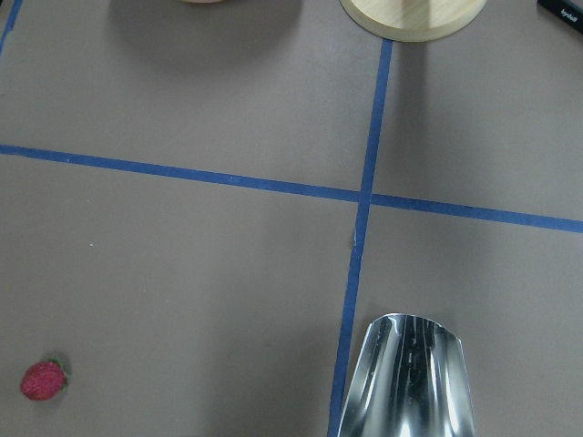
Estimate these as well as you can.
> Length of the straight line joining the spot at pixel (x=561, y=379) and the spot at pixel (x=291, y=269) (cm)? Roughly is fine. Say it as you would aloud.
Twenty-three centimetres.
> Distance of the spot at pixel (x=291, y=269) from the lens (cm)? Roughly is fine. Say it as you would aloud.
Thirty-seven centimetres.
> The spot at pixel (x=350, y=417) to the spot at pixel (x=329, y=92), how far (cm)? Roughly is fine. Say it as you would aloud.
Twenty-eight centimetres.
